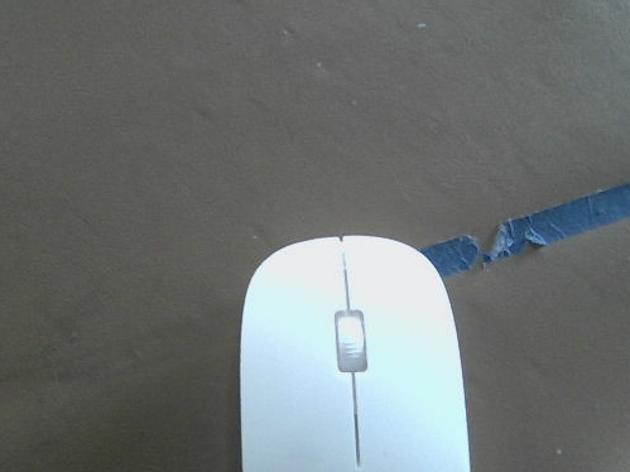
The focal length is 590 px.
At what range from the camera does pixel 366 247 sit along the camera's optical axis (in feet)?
0.515

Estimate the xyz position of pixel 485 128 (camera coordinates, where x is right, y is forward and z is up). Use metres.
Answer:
(0.051, 0.178, 0.032)

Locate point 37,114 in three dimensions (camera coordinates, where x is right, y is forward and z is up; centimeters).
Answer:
(-8.1, 17.0, 3.6)

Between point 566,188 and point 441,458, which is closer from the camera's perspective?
point 441,458

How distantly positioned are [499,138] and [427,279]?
0.053 metres

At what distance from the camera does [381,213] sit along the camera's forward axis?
0.174m

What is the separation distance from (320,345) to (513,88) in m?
0.098

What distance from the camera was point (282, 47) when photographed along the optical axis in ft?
0.576

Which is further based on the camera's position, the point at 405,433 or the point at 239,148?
the point at 239,148

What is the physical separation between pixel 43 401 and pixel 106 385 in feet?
0.060

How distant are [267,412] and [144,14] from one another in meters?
0.120

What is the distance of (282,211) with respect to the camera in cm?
17.2

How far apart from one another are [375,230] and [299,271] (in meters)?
0.032

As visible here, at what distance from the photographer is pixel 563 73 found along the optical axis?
0.592ft

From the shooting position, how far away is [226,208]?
6.75 inches

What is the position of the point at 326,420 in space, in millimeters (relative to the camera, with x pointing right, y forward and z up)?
(3, 143, -45)

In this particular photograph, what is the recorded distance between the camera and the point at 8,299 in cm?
16.6

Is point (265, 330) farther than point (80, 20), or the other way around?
point (80, 20)

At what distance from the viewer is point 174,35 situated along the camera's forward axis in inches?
6.84

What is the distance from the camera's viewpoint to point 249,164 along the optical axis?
0.566ft

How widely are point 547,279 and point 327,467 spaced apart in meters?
0.085
